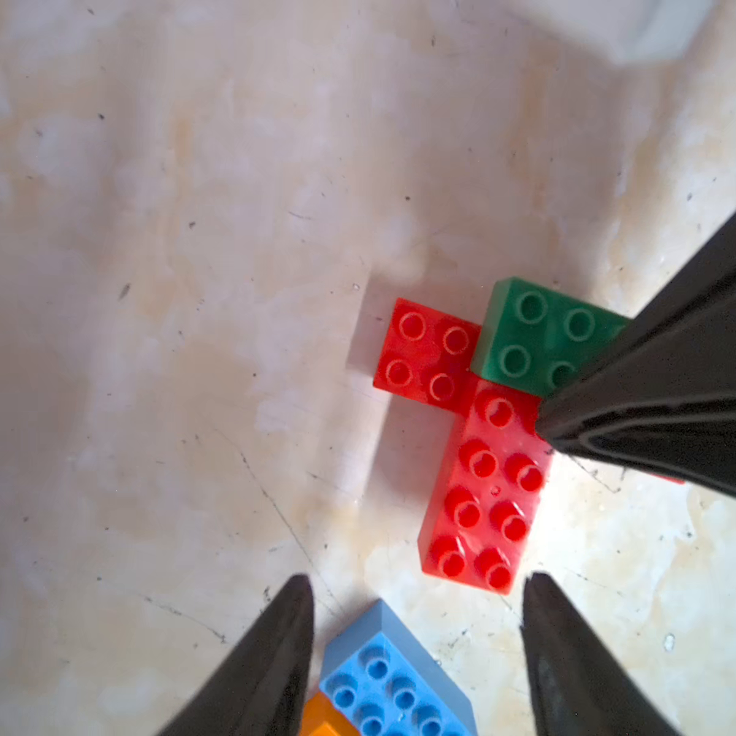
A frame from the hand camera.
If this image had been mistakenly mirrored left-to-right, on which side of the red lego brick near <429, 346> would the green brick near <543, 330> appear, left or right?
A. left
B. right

A

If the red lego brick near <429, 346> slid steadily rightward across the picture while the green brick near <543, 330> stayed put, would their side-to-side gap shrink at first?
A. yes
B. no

A

